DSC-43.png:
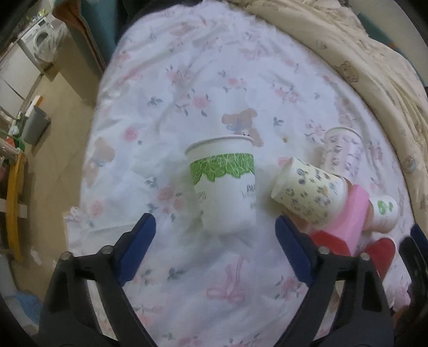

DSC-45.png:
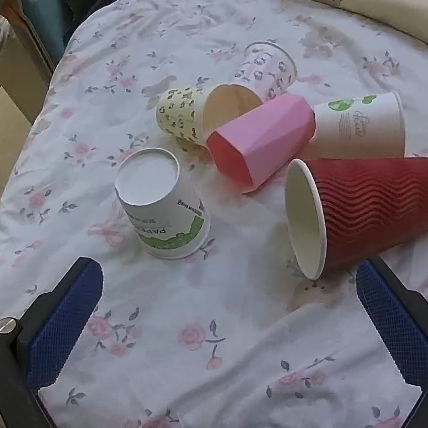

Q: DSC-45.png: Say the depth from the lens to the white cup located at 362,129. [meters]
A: 0.253m.
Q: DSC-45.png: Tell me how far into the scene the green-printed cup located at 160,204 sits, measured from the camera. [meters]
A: 0.215m.
